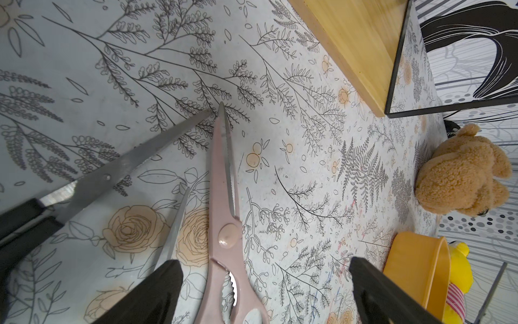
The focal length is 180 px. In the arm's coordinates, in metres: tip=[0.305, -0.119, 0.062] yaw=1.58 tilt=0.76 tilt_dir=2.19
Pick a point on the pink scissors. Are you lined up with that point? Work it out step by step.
Pink scissors: at (225, 225)
Going straight down, the gripper lands at: (224, 236)
Offset right in the image ≈ 0.001 m
Offset up in the image ≈ 0.007 m
Image right, in the arm's axes = (cos(yaw), sin(yaw)) = (cos(1.58), sin(1.58)) = (-0.009, 1.000)
Image up, in the arm's axes = (-sin(yaw), cos(yaw)) = (-1.000, -0.009)
Move = offset right * image right + offset up * image up = 0.001 * (-0.009, 1.000) + 0.007 * (-1.000, -0.009) = (-0.007, 0.001) m
New position = tip + move = (0.305, -0.119) + (-0.007, 0.001) = (0.298, -0.118) m
Length of the move = sqrt((-0.007)^2 + 0.001^2) = 0.007 m
Lined up (within 0.02 m)? 0.007 < 0.02, so yes
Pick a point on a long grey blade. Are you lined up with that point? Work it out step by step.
Long grey blade: at (101, 179)
Going straight down, the gripper lands at: (224, 236)
Offset right in the image ≈ -0.065 m
Offset up in the image ≈ 0.044 m
Image right, in the arm's axes = (cos(yaw), sin(yaw)) = (cos(1.58), sin(1.58)) = (-0.009, 1.000)
Image up, in the arm's axes = (-sin(yaw), cos(yaw)) = (-1.000, -0.009)
Move = offset right * image right + offset up * image up = -0.065 * (-0.009, 1.000) + 0.044 * (-1.000, -0.009) = (-0.043, -0.065) m
New position = tip + move = (0.305, -0.119) + (-0.043, -0.065) = (0.262, -0.184) m
Length of the move = sqrt((-0.043)^2 + (-0.065)^2) = 0.078 m
Lined up (within 0.02 m)? 0.078 >= 0.02, so no
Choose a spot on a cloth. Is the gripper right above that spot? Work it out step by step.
Cloth: at (112, 69)
Going straight down, the gripper lands at: (224, 236)
Offset right in the image ≈ -0.058 m
Offset up in the image ≈ 0.097 m
Image right, in the arm's axes = (cos(yaw), sin(yaw)) = (cos(1.58), sin(1.58)) = (-0.009, 1.000)
Image up, in the arm's axes = (-sin(yaw), cos(yaw)) = (-1.000, -0.009)
Move = offset right * image right + offset up * image up = -0.058 * (-0.009, 1.000) + 0.097 * (-1.000, -0.009) = (-0.096, -0.059) m
New position = tip + move = (0.305, -0.119) + (-0.096, -0.059) = (0.209, -0.178) m
Length of the move = sqrt((-0.096)^2 + (-0.059)^2) = 0.113 m
Lined up (within 0.02 m)? 0.113 >= 0.02, so no
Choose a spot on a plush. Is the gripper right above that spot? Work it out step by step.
Plush: at (456, 184)
Going straight down, the gripper lands at: (224, 236)
Offset right in the image ≈ 0.439 m
Offset up in the image ≈ -0.001 m
Image right, in the arm's axes = (cos(yaw), sin(yaw)) = (cos(1.58), sin(1.58)) = (-0.009, 1.000)
Image up, in the arm's axes = (-sin(yaw), cos(yaw)) = (-1.000, -0.009)
Move = offset right * image right + offset up * image up = 0.439 * (-0.009, 1.000) + (-0.001) * (-1.000, -0.009) = (-0.003, 0.439) m
New position = tip + move = (0.305, -0.119) + (-0.003, 0.439) = (0.302, 0.320) m
Length of the move = sqrt((-0.003)^2 + 0.439^2) = 0.439 m
Lined up (within 0.02 m)? 0.439 >= 0.02, so no
